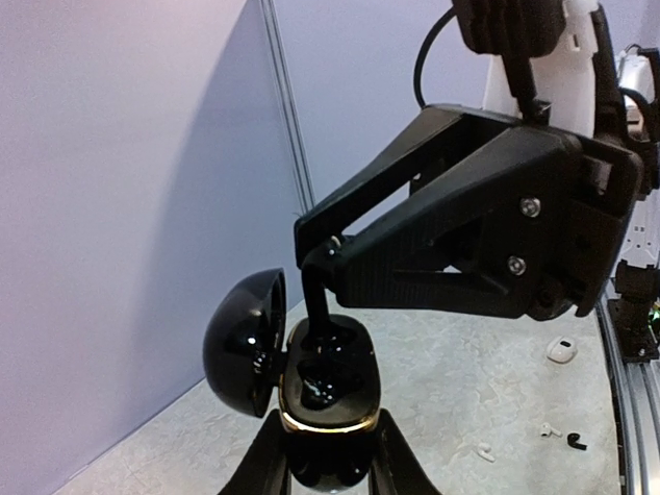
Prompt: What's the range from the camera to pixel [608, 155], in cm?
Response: About 8.8 cm from the camera.

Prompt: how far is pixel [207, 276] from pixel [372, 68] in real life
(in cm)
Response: About 60.5 cm apart.

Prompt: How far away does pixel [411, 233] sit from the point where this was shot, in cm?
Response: I'd say 8.7 cm.

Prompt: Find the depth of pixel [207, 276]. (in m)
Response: 0.698 m from the camera.

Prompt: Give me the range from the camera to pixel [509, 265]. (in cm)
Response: Looks like 10.6 cm.

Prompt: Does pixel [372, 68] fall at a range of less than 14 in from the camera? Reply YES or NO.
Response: NO

